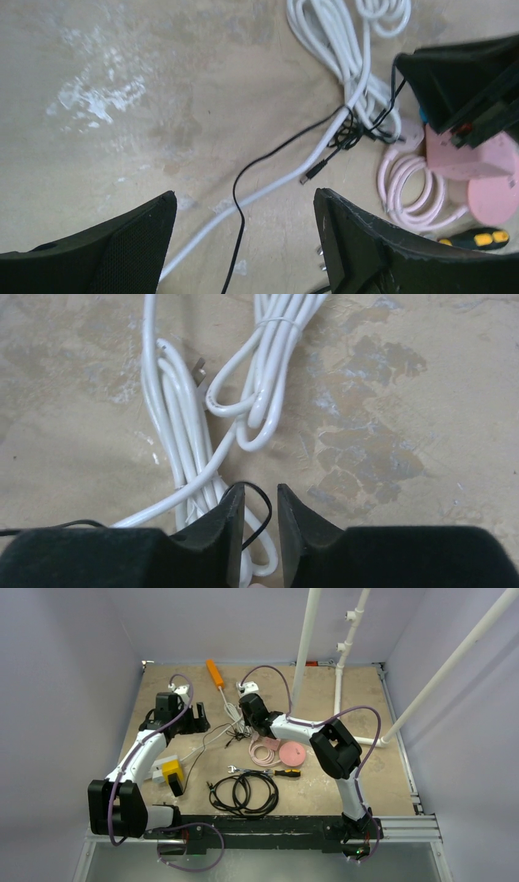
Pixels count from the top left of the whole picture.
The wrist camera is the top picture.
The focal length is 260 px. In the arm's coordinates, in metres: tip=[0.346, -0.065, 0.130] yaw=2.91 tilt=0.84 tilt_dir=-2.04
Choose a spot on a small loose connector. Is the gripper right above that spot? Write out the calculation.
Small loose connector: pixel (312, 173)
Going straight down, the gripper lands at: (223, 169)
Gap right in the image: about 0.095 m
Gap up in the image: about -0.006 m
Image right, in the arm's axes = (cos(yaw), sin(yaw)) = (cos(2.91), sin(2.91)) = (-0.973, 0.230)
Image up, in the arm's axes = (-sin(yaw), cos(yaw)) = (-0.230, -0.973)
Move = gap right * image right + gap up * image up = 0.095 * (-0.973, 0.230) + (-0.006) * (-0.230, -0.973) = (-0.091, 0.028) m
Goal = tip + move = (0.346, -0.065) + (-0.091, 0.028) = (0.255, -0.037) m
Distance to move = sqrt((-0.091)^2 + 0.028^2) = 0.095 m
Lined up (within 0.02 m)? 0.095 >= 0.02, so no
